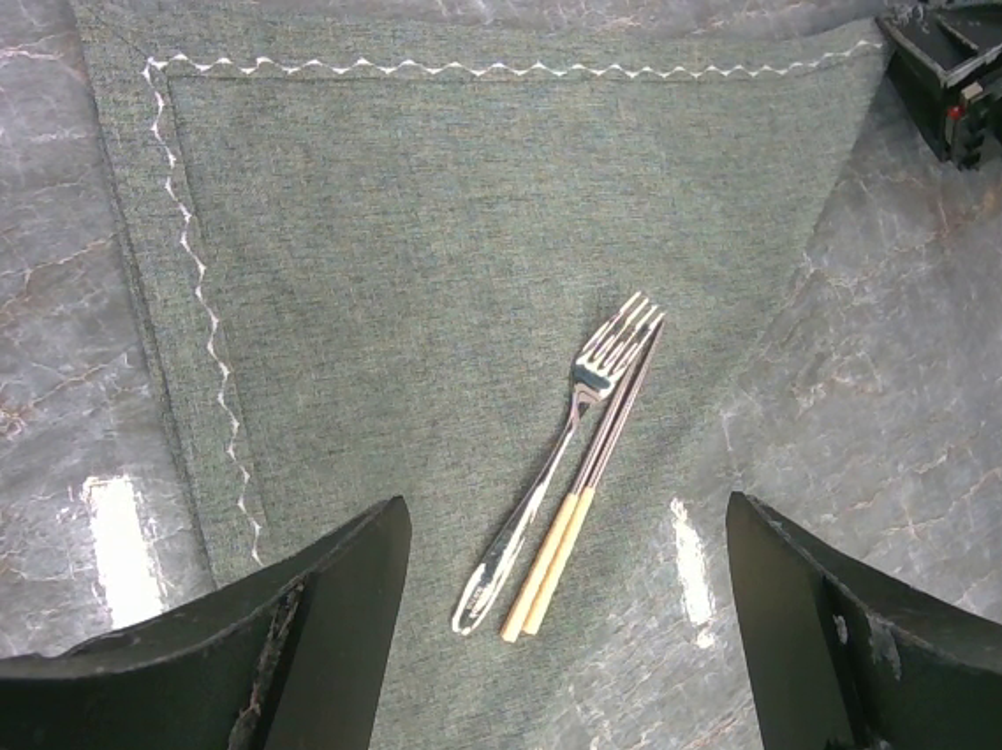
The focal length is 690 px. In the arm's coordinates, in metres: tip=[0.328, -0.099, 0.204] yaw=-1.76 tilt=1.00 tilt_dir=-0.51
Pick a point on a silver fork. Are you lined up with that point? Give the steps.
Silver fork: at (620, 338)
Going straight down, the gripper lands at: (391, 485)
Gap right in the picture ≈ 0.125 m
Gap up in the picture ≈ 0.078 m
Picture right, in the arm's axes = (cos(yaw), sin(yaw)) = (cos(-1.76), sin(-1.76)) = (-0.188, -0.982)
Picture up, in the arm's axes = (-sin(yaw), cos(yaw)) = (0.982, -0.188)
Move = gap right × picture right + gap up × picture up = 0.125 × (-0.188, -0.982) + 0.078 × (0.982, -0.188) = (0.053, -0.137) m
Target = tip + move = (0.328, -0.099) + (0.053, -0.137) = (0.381, -0.236) m
Distance to move = √(0.053² + (-0.137)²) = 0.147 m
Lined up (within 0.02 m)? 0.147 ≥ 0.02, so no
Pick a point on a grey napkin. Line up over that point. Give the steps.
Grey napkin: at (384, 220)
Going straight down, the gripper lands at: (391, 485)
Gap right in the picture ≈ -0.004 m
Gap up in the picture ≈ 0.123 m
Picture right, in the arm's axes = (cos(yaw), sin(yaw)) = (cos(-1.76), sin(-1.76)) = (-0.188, -0.982)
Picture up, in the arm's axes = (-sin(yaw), cos(yaw)) = (0.982, -0.188)
Move = gap right × picture right + gap up × picture up = -0.004 × (-0.188, -0.982) + 0.123 × (0.982, -0.188) = (0.122, -0.019) m
Target = tip + move = (0.328, -0.099) + (0.122, -0.019) = (0.450, -0.118) m
Distance to move = √(0.122² + (-0.019)²) = 0.123 m
Lined up to begin with (within 0.02 m)? 0.123 ≥ 0.02, so no
